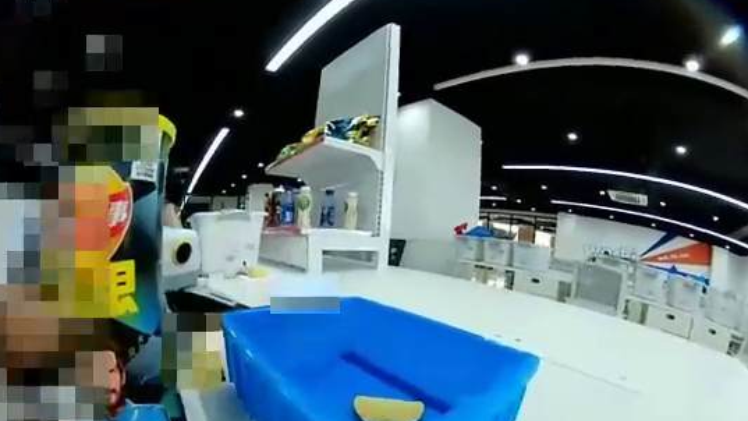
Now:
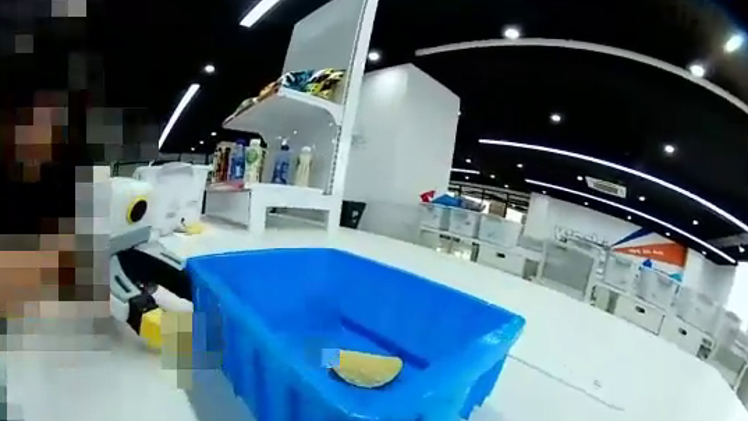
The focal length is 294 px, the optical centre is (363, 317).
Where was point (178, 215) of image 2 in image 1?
[239, 258]
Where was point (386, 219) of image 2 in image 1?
[425, 254]
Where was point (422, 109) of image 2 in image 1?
[447, 142]
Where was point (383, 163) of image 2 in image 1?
[416, 200]
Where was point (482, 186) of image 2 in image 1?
[510, 211]
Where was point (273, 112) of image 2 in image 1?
[318, 160]
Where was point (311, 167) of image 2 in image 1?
[358, 211]
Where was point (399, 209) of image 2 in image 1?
[436, 244]
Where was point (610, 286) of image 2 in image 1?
[640, 298]
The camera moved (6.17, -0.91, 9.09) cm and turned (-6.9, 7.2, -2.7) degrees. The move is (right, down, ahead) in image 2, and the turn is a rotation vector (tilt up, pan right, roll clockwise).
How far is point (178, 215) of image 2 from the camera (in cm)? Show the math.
In image 1: (239, 258)
Lens distortion: too large to triangulate
Depth ≈ 84.4 cm
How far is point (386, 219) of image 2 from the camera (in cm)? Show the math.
In image 1: (425, 254)
Lens distortion: small
With the camera's turn undone = (425, 254) rotated by (6.9, -7.2, 2.7) degrees = (392, 220)
Parallax in x = 392 - 386 = 6 px, too small to triangulate
Depth ≈ 202.0 cm
